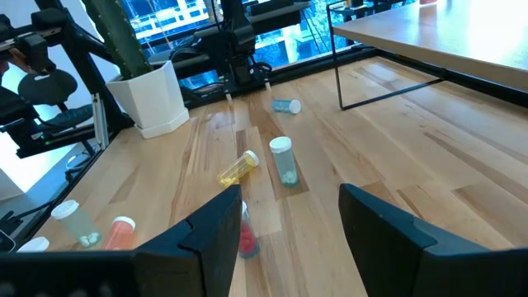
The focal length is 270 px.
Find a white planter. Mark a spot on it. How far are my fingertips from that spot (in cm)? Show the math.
Where the fingertips would meet: at (296, 193), depth ≈ 10.9 cm
White planter: at (147, 95), depth ≈ 55.5 cm
Ahead = object depth - fingertip depth = 55.5 - 10.9 = 44.6 cm
Right of the fingertips ≈ -26.7 cm
Down from the fingertips ≈ -12.9 cm
Total distance = √(ahead² + right² + down²) = √(44.6² + (-26.7)² + (-12.9)²) = 53.6 cm
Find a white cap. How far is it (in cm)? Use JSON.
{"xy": [68, 206], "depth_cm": 31.9}
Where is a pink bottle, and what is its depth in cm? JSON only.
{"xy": [120, 238], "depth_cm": 31.9}
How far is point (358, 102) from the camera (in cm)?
50.1
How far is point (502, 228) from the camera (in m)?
0.23
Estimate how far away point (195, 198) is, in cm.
37.1
